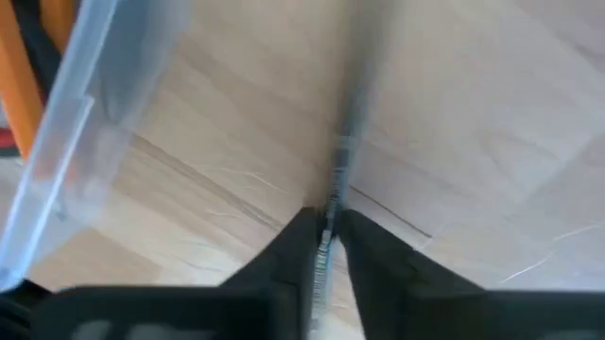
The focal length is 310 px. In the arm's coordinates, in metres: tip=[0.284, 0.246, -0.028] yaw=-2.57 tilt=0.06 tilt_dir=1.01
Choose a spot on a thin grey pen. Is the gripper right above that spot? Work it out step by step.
Thin grey pen: at (330, 212)
Where the gripper would land: (331, 221)
Offset right in the picture: about -0.001 m
Offset up in the picture: about 0.011 m
Picture right, in the arm's axes = (cos(yaw), sin(yaw)) = (cos(-2.57), sin(-2.57)) = (-0.841, -0.541)
Picture up, in the arm's axes = (-sin(yaw), cos(yaw)) = (0.541, -0.841)
Move = offset right * picture right + offset up * picture up = -0.001 * (-0.841, -0.541) + 0.011 * (0.541, -0.841) = (0.007, -0.009) m
Target = tip + move = (0.284, 0.246) + (0.007, -0.009) = (0.291, 0.237) m
Distance to move = sqrt(0.007^2 + (-0.009)^2) = 0.011 m
Lined up (within 0.02 m)? 0.011 < 0.02, so yes
